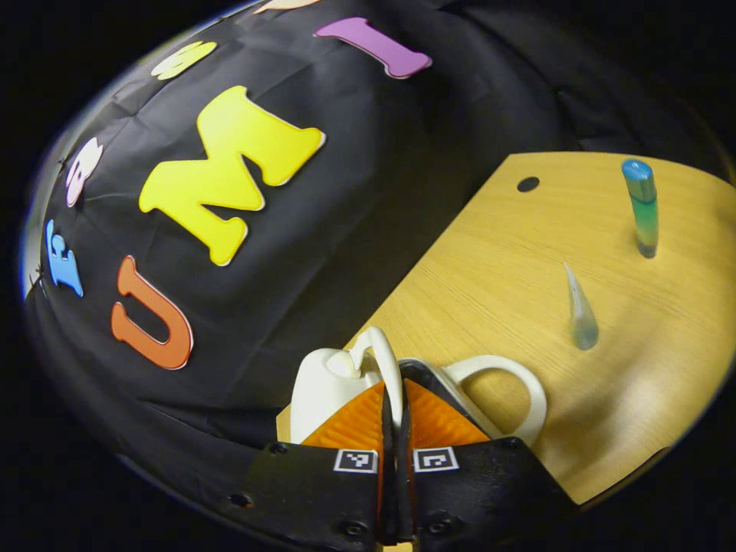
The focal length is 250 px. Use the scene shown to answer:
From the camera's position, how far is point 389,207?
44.9 cm

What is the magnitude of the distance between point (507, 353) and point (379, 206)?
358mm

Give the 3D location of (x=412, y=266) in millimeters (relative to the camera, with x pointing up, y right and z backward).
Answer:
(23, 96, -514)

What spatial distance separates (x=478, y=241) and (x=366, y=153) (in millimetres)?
285

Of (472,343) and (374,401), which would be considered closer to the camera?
(374,401)

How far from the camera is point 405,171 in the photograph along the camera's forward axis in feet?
1.40

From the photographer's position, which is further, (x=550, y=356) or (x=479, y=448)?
(x=550, y=356)

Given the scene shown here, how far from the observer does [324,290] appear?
484mm

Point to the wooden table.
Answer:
[598, 360]

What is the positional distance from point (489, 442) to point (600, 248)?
321 millimetres

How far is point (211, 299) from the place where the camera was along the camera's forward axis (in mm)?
447

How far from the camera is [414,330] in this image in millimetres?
412

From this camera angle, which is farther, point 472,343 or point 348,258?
point 348,258

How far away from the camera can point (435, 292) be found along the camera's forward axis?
17.07 inches

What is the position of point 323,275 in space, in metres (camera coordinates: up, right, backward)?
(0.001, -0.087, -0.473)

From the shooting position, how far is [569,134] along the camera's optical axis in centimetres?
41.9

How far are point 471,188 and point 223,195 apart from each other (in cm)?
51.3

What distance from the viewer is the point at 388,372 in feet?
0.40
